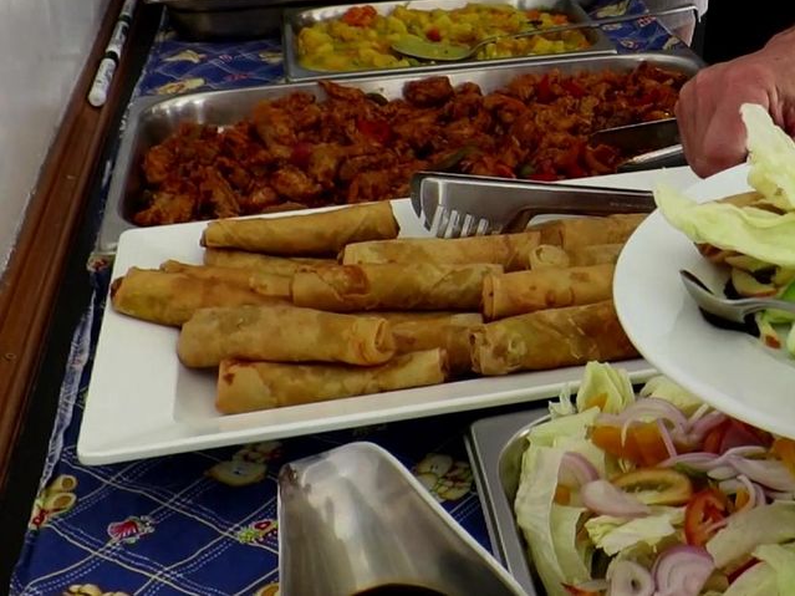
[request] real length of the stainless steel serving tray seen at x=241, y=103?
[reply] Roughly 0.50 metres at its longest.
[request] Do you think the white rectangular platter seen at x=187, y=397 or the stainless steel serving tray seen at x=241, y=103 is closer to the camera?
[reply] It's the white rectangular platter.
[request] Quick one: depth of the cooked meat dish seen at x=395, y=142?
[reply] Maybe 1.34 metres.
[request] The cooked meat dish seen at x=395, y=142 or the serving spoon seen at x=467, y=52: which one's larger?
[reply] The cooked meat dish is bigger in reality.
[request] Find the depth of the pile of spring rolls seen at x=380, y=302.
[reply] Estimated at 1.02 metres.
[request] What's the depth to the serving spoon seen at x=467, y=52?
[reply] Estimated at 1.52 metres.
